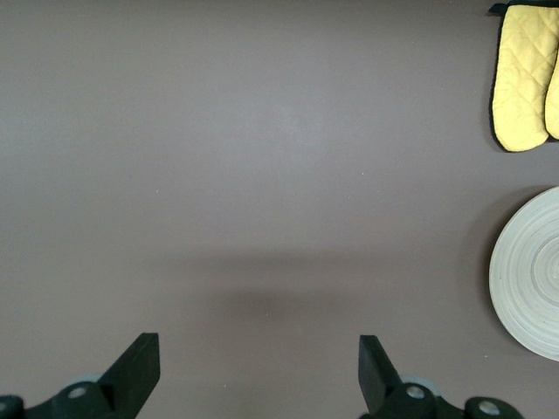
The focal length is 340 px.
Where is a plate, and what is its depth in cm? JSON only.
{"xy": [525, 259], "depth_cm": 54.7}
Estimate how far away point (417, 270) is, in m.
0.567
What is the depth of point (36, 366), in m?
0.588
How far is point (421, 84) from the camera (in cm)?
54.2
